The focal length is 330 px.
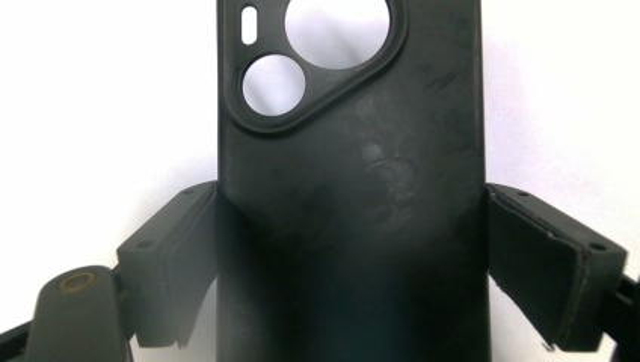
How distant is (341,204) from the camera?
7.8 centimetres

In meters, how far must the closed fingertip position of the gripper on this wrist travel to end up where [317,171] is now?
0.037

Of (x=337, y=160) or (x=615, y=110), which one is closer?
(x=337, y=160)

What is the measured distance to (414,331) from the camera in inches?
3.12

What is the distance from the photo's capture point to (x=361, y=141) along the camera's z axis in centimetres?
7.7

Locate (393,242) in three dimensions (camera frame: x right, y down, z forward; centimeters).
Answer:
(1.8, 1.5, 7.9)

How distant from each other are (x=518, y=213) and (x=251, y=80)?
111mm

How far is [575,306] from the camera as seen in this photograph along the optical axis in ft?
0.205

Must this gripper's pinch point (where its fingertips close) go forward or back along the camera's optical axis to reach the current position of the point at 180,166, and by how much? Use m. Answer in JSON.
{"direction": "forward", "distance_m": 0.023}

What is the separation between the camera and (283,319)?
8.0cm

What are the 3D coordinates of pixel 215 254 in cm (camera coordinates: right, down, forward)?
(-2.6, 1.8, 8.1)

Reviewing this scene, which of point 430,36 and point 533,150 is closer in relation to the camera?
point 430,36

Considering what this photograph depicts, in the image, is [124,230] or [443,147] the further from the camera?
[124,230]

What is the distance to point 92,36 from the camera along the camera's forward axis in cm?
14.8

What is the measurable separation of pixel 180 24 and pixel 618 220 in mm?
201

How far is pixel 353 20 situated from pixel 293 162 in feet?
0.327

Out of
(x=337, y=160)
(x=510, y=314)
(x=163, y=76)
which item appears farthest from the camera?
(x=163, y=76)

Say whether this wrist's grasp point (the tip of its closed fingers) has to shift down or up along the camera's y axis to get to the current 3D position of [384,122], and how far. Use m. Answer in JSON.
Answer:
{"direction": "up", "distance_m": 0.020}

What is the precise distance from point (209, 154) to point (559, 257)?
0.121m

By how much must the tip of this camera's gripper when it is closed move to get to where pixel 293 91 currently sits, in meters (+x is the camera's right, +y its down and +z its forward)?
(-0.020, -0.045, 0.027)

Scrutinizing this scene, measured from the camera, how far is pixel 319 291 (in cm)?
7.9

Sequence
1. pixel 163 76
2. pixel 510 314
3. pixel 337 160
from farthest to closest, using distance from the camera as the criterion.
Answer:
pixel 163 76 > pixel 510 314 > pixel 337 160

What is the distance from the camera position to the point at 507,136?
135mm

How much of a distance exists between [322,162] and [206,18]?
11.3 cm

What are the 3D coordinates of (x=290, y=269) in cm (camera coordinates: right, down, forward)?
(-0.7, 2.1, 7.9)

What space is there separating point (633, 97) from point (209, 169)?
179mm

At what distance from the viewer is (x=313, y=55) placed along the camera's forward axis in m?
0.145
